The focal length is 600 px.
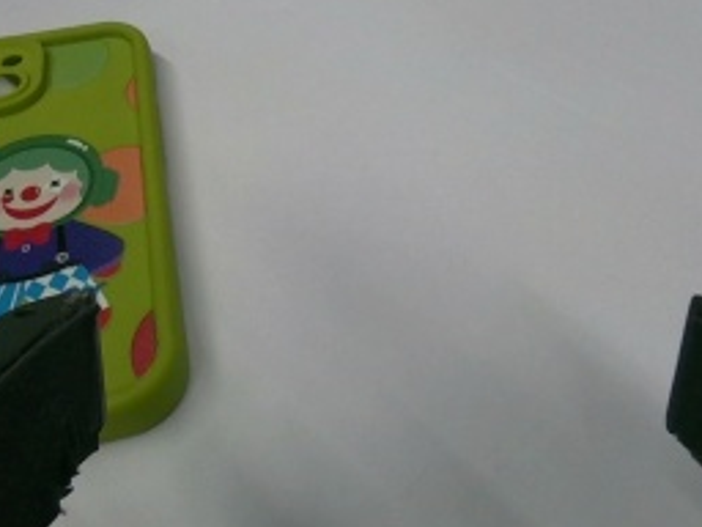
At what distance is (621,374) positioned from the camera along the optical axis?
145 mm

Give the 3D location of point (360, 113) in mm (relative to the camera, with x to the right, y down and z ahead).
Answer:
(3, -50, 201)

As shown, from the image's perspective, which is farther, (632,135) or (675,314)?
(632,135)

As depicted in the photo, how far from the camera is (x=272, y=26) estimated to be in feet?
0.762

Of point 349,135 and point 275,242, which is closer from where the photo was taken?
point 275,242

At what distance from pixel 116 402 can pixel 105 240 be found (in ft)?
0.154

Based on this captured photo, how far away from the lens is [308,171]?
18.5 centimetres

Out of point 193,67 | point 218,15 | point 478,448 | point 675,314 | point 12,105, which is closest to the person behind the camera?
point 478,448

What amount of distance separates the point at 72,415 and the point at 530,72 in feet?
0.634

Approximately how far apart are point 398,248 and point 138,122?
90mm

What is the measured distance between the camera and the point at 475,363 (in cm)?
14.7

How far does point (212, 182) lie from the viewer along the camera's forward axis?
0.182 m

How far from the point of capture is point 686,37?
228 millimetres

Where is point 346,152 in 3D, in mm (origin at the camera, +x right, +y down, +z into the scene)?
(-2, -35, 190)

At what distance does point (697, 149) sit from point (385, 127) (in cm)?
9.9

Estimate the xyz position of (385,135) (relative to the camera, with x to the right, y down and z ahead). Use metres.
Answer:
(0.011, -0.041, 0.195)

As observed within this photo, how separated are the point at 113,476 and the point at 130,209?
0.070 meters

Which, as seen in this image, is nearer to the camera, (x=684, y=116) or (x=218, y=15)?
(x=684, y=116)

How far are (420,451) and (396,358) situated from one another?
0.024 m

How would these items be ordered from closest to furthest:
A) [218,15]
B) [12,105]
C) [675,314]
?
1. [675,314]
2. [12,105]
3. [218,15]

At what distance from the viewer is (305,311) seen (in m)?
0.155

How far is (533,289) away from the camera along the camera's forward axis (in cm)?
16.0

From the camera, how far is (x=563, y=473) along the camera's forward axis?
0.131 m
